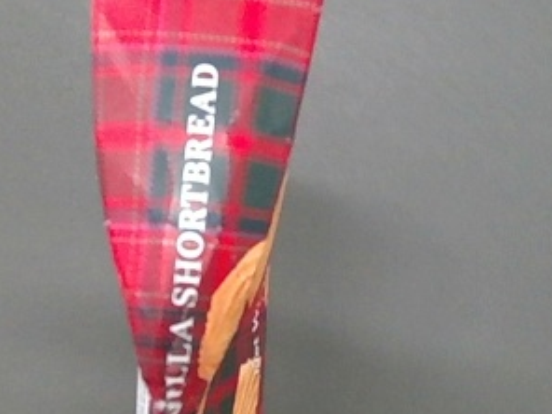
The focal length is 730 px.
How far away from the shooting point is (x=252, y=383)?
0.153 metres

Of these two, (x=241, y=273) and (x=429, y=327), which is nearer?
(x=241, y=273)

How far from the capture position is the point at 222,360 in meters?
0.131

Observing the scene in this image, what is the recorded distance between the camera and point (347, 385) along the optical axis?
0.419m

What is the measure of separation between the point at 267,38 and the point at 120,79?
0.027 m

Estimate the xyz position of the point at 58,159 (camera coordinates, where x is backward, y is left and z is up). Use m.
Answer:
(-0.410, 0.125, 0.027)

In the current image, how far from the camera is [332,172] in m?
0.410

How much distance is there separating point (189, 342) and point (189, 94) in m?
0.043

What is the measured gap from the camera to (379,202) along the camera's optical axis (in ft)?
1.348

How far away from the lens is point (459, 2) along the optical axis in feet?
1.319

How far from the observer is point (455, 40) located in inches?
15.89

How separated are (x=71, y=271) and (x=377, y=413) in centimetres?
19.7

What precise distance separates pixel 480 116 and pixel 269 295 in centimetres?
15.3

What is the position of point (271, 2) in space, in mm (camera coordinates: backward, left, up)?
(-128, 1, 35)

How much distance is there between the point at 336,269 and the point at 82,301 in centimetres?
14.9

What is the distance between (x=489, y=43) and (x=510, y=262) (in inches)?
4.73

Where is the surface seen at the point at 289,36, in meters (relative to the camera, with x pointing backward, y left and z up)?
(-0.129, -0.002, 0.030)

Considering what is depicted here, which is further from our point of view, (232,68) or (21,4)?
(21,4)

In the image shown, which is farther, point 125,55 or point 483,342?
point 483,342

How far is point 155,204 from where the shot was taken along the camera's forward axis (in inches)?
4.95

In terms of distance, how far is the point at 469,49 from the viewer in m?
0.404
